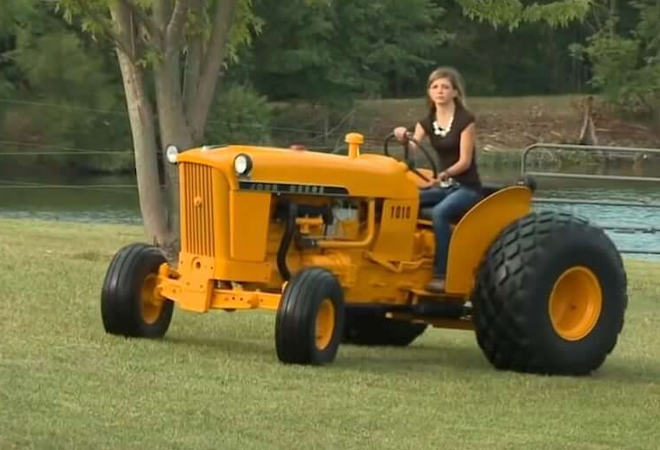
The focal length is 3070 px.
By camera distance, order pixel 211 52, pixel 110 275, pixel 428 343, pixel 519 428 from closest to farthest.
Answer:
pixel 519 428
pixel 110 275
pixel 428 343
pixel 211 52

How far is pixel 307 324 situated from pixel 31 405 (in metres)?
3.11

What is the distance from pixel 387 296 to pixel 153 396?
4369mm

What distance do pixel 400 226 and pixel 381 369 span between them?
116 cm

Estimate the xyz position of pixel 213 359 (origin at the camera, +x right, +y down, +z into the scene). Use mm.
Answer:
(-638, 734, 16781)

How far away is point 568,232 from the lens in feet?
59.1

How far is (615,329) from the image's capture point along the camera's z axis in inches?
725

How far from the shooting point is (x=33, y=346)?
1677cm

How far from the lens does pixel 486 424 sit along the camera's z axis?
46.7 feet

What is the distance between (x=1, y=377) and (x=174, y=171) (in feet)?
51.6

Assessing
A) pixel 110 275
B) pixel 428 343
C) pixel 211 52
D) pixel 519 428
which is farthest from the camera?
pixel 211 52

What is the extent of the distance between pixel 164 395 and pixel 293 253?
340cm

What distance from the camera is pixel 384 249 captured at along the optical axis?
18.1 m

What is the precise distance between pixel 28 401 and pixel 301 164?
397cm

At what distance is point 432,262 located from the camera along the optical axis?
1848 centimetres

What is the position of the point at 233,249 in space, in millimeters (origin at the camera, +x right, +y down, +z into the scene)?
(-534, 136, 16969)

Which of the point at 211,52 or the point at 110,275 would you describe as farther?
the point at 211,52

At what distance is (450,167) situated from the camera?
1836 cm

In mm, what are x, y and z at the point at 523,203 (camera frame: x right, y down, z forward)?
(1180, -128, 18688)

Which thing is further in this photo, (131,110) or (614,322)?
(131,110)

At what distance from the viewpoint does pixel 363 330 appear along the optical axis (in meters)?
20.0

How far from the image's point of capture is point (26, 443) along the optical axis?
12.0 m
